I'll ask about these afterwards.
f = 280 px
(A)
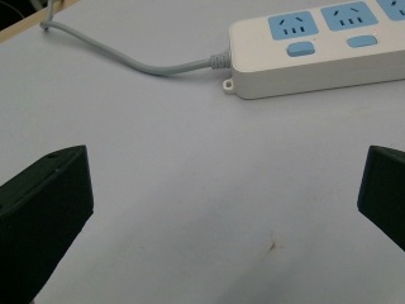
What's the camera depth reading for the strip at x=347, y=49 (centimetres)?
about 19.1cm
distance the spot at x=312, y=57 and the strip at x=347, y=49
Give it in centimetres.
about 2.5cm
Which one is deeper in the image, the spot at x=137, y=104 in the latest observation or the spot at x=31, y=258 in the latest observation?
the spot at x=137, y=104 in the latest observation
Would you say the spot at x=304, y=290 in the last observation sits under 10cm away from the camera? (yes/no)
no
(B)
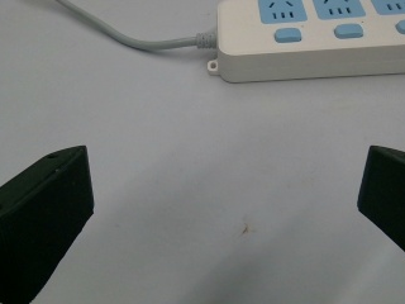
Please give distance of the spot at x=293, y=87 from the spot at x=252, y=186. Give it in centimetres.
about 8.8cm
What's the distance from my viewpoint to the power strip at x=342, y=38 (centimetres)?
about 19.0cm
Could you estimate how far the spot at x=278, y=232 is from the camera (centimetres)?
about 15.6cm
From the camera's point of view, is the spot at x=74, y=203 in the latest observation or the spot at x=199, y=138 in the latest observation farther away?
the spot at x=199, y=138 in the latest observation
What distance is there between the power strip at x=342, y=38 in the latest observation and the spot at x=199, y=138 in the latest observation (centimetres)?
about 12.2cm
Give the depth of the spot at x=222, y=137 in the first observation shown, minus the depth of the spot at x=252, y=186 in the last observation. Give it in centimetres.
3.2cm
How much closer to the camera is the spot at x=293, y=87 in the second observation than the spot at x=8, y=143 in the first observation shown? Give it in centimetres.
3.7cm
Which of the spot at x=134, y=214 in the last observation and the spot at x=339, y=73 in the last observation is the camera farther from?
the spot at x=339, y=73 in the last observation
